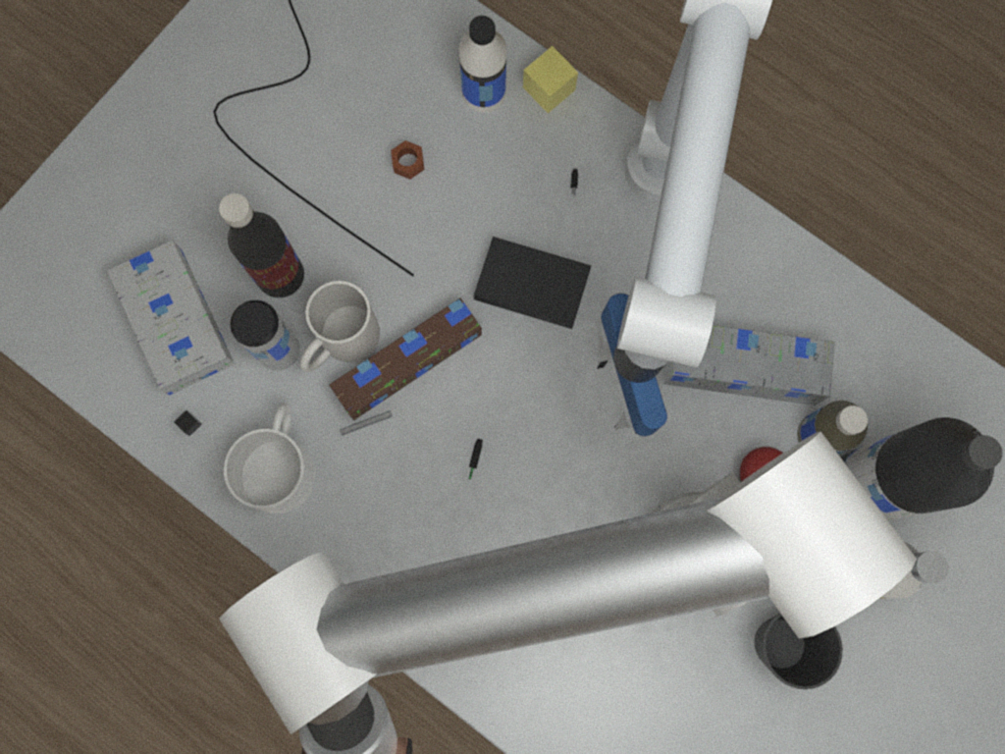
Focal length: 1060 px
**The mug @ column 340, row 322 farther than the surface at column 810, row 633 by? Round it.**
57cm.

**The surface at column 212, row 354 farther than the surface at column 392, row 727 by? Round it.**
26cm.

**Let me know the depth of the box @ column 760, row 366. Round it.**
121cm.

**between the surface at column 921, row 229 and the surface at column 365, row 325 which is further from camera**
The surface at column 921, row 229.

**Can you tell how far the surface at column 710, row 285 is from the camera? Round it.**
130cm.

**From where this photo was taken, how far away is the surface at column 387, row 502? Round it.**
124cm.

